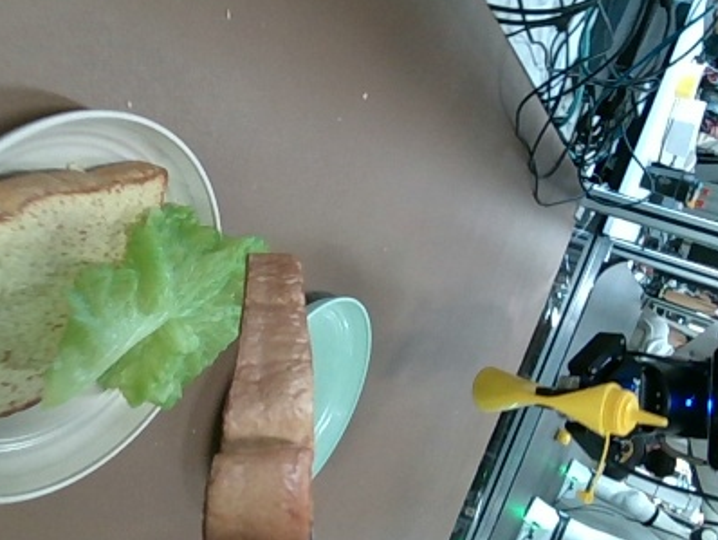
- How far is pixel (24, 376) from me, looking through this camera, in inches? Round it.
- 12 inches or so.
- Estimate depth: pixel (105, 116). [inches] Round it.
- Estimated at 12 inches.
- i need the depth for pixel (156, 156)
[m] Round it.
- Roughly 0.35 metres from the viewpoint.
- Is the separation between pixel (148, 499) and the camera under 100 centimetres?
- Yes
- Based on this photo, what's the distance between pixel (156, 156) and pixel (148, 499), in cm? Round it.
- I get 25 centimetres.
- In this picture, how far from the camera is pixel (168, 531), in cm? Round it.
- Somewhere near 51 centimetres.
